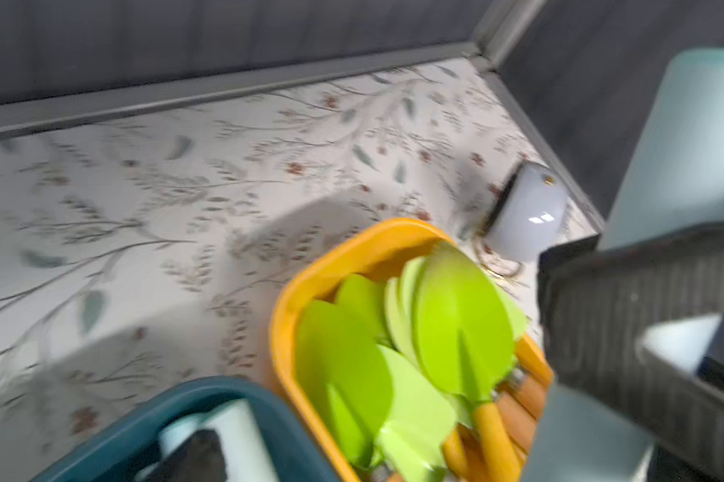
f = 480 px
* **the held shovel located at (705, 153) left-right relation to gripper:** right
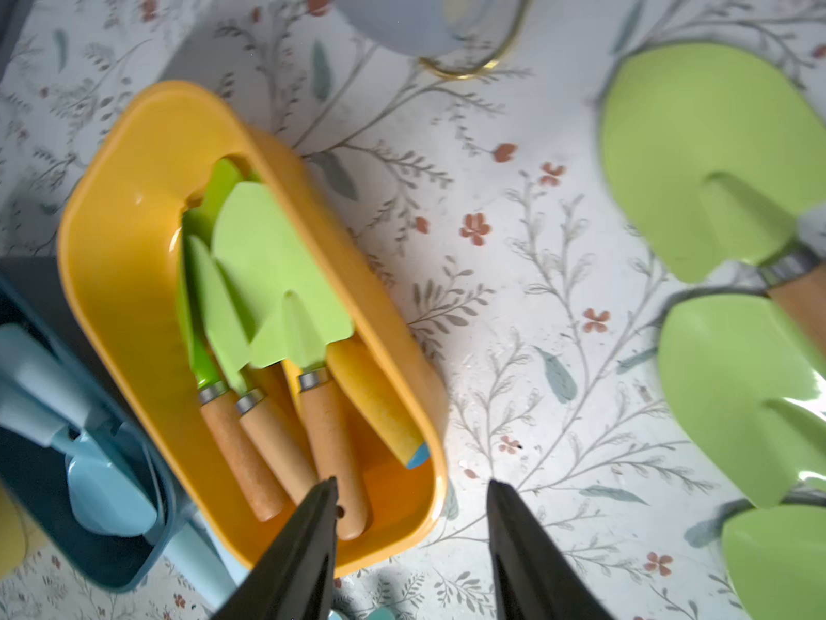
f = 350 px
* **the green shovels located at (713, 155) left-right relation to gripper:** right
